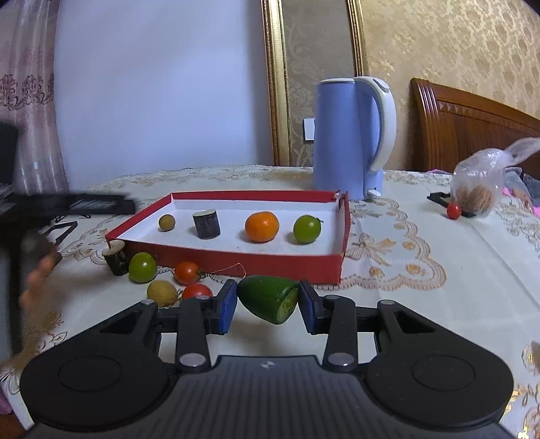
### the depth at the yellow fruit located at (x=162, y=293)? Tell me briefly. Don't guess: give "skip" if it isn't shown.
Estimated at 215 mm.

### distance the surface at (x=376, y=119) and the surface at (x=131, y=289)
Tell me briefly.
It comes to 463 mm.

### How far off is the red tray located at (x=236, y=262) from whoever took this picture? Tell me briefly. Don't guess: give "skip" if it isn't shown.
Approximately 250 mm.

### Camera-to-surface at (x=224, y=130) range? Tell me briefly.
Estimated at 1032 mm.

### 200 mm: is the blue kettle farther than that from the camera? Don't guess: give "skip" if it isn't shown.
Yep.

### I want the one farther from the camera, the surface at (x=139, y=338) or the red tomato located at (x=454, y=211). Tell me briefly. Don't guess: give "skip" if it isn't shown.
The red tomato located at (x=454, y=211) is farther.

